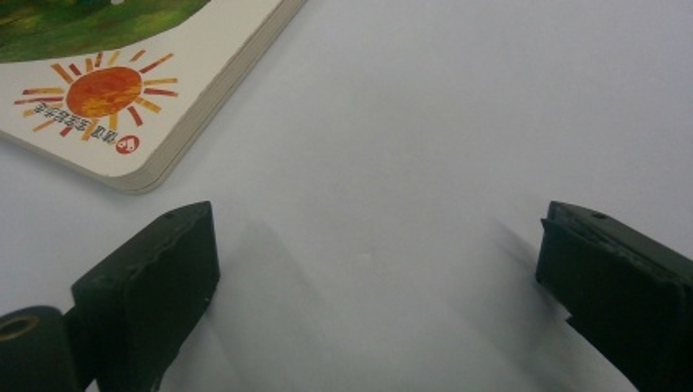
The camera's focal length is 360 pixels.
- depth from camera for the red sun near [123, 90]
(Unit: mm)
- The red sun near [123, 90] sits about 112 mm away.
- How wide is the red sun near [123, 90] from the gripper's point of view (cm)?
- 2.2 cm
